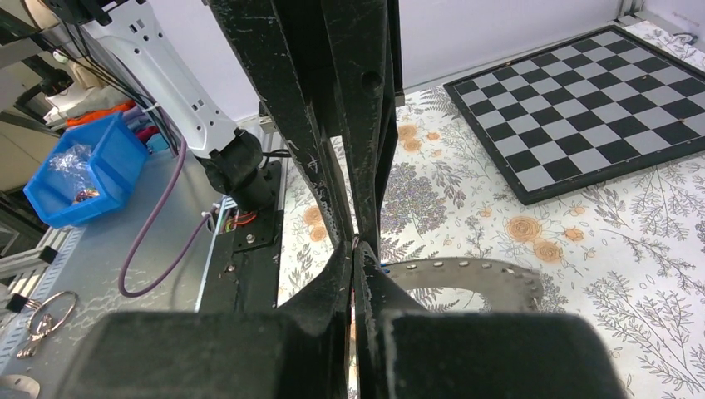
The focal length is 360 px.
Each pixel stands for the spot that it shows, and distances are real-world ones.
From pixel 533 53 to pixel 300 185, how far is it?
0.482 meters

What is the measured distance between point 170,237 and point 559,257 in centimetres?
61.4

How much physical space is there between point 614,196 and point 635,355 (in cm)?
19.5

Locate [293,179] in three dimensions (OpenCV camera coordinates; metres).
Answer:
(-0.114, -0.044, 0.654)

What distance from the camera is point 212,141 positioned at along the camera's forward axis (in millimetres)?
492

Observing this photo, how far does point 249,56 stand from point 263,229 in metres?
0.476

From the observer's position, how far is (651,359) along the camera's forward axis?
0.325 metres

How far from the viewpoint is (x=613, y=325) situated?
350 mm

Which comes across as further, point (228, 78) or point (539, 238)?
point (228, 78)

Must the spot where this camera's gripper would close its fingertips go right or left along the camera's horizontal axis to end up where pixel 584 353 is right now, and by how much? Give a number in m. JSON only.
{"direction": "right", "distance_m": 0.021}

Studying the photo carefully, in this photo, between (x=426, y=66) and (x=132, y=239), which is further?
(x=426, y=66)

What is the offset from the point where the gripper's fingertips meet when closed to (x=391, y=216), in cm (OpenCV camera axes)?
(5.3, 0.1, 37.6)

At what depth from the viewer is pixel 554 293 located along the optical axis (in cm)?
38.8

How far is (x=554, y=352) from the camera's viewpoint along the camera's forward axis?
3.1 centimetres

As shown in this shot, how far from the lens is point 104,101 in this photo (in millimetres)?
901

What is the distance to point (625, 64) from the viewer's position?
557 millimetres

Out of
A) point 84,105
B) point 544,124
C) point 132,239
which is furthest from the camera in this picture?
point 84,105

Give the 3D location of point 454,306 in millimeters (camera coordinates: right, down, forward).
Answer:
(113, 118, 412)

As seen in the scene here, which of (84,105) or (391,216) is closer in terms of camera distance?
(391,216)

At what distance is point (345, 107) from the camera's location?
0.451 feet

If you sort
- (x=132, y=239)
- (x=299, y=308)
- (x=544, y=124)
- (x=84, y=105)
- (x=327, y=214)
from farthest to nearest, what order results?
(x=84, y=105), (x=132, y=239), (x=544, y=124), (x=327, y=214), (x=299, y=308)

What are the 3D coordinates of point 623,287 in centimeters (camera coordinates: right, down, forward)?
(27.9, 8.7, 37.1)

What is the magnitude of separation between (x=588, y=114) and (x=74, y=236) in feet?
3.205

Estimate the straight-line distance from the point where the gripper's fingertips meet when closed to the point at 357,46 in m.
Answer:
0.077

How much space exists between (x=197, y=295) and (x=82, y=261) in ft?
1.058

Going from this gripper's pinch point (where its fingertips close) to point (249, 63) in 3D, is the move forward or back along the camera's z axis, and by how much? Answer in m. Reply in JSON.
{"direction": "back", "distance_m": 0.020}

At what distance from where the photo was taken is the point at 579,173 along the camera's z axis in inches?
17.84
